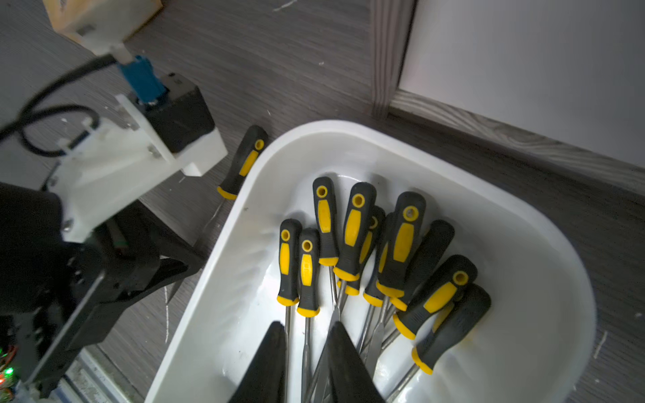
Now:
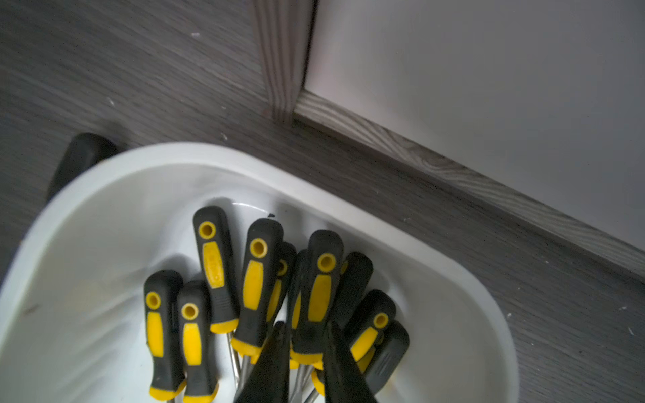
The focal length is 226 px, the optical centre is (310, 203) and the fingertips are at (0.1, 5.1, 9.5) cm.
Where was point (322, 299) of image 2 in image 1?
[405, 243]
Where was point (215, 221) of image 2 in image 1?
[327, 186]
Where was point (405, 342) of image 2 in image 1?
[485, 303]
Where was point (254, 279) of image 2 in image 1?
[354, 222]
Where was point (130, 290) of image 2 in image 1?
[271, 229]
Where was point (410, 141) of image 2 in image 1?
[495, 122]
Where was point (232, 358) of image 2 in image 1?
[332, 290]
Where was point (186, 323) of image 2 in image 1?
[304, 254]
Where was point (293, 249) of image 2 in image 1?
[382, 211]
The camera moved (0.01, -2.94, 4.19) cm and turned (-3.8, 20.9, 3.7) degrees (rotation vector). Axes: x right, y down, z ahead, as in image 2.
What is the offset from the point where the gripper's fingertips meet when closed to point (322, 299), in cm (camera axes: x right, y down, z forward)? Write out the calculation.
In image 1: (405, 243)
Lens distortion: small
Without the rotation = (405, 243) rotated by (3.8, -20.9, -3.7) degrees = (319, 222)
Shift in y = 222 - 299 = -77 px
Pixels from centre = 222 - 203 = 19 px
Depth = (focal length · move down - pixels from centre · move ahead) / shift = (226 · (-2.94) - 19 · 4.19) / (-77) = (-664.44 - 79.61) / (-77) = -744.05 / (-77) = 9.7 cm
Right of the camera ≈ 0.5 cm
Down from the camera ≈ 3.8 cm
From the fingertips = (right, down, depth) - fingertips = (0.5, 3.8, 9.7) - (0.1, 5.1, 9.5) = (0.4, -1.3, 0.2) cm
Would closing now pinch that exact spot? maybe
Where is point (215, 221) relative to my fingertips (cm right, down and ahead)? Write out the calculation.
In image 1: (327, 186)
Lens distortion: small
Without the rotation = (327, 186) rotated by (3.8, -20.9, -3.7) degrees = (241, 171)
Shift in y = 171 - 221 = -50 px
Pixels from centre = 171 - 203 = -32 px
Depth = (focal length · move down - pixels from centre · move ahead) / shift = (226 · (-2.94) - (-32) · 4.19) / (-50) = (-664.44 - (-134.08)) / (-50) = -530.36 / (-50) = 10.6 cm
Right of the camera = (x - centre x) · depth / focal length = (215 - 310) · 10.6 / 226 = -4.5 cm
Down from the camera = (y - centre y) · depth / focal length = (221 - 203) · 10.6 / 226 = 0.8 cm
From the fingertips = (right, down, depth) - fingertips = (-4.5, 0.8, 10.6) - (0.1, 5.1, 9.5) = (-4.6, -4.3, 1.1) cm
Would closing now pinch that exact spot? no
